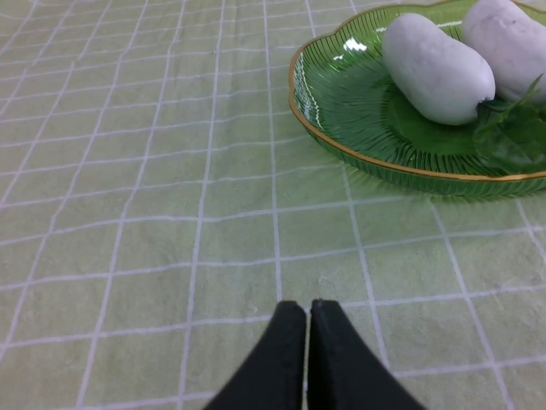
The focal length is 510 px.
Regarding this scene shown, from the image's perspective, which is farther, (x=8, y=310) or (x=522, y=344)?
(x=8, y=310)

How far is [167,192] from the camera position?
34.8 centimetres

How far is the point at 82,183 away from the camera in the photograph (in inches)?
14.45

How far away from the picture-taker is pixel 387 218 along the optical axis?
0.30m

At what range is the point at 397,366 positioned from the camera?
23.3 cm

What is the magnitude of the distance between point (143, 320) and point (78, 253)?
0.236 feet

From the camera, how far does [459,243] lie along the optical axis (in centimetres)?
28.2

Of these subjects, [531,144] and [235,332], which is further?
[531,144]

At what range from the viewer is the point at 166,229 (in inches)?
12.56

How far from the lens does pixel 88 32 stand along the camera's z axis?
22.59 inches

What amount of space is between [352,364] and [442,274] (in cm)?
19.7

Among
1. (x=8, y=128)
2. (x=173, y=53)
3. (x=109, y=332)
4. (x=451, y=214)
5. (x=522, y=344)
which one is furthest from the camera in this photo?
(x=173, y=53)

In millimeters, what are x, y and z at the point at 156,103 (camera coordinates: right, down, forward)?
(-99, -85, 442)

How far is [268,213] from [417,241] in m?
0.09

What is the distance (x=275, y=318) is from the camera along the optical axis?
0.347 ft

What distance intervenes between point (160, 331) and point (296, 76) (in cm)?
20.8

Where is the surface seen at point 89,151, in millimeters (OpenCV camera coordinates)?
(-139, -41, 398)

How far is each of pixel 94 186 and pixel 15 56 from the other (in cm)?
27.1

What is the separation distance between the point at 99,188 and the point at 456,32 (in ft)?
1.00

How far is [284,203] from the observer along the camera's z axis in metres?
0.33

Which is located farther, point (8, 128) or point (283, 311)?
point (8, 128)

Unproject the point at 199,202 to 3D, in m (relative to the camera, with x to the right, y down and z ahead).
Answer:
(-0.047, -0.002, 0.336)

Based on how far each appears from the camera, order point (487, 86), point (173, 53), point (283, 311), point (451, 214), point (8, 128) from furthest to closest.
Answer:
point (173, 53) → point (8, 128) → point (487, 86) → point (451, 214) → point (283, 311)
